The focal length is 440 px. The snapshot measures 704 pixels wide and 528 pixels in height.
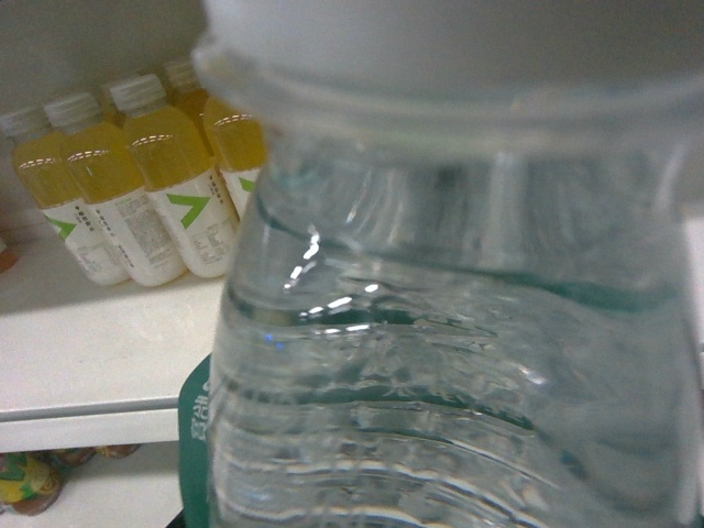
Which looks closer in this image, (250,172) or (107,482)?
(250,172)

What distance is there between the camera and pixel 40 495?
0.623m

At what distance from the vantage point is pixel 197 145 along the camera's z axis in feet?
1.241

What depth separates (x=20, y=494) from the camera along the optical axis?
0.605m

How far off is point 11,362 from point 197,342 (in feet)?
0.642

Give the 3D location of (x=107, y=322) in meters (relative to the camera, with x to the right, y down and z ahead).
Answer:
(-0.245, 0.048, 0.421)

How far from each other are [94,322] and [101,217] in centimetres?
10.7

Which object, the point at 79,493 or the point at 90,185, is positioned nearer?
the point at 90,185

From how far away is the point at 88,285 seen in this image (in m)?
0.495

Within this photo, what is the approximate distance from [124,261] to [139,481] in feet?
1.280

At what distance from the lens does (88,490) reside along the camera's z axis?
0.646 metres

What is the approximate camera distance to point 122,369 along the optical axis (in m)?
0.359

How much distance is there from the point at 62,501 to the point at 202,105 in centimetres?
62.8

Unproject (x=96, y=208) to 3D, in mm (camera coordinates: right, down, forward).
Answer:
(-240, -59, 394)

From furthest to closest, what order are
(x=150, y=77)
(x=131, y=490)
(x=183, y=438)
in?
1. (x=131, y=490)
2. (x=150, y=77)
3. (x=183, y=438)

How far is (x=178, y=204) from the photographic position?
1.258 feet

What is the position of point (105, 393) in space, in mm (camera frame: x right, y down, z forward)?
(-199, 93, 338)

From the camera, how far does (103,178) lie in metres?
0.384

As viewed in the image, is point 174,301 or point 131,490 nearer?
point 174,301

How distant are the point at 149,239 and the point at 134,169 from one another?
0.217 feet

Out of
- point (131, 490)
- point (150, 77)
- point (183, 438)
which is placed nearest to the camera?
point (183, 438)

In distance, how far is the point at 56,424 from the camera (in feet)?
1.102

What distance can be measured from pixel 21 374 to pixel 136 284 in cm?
13.0
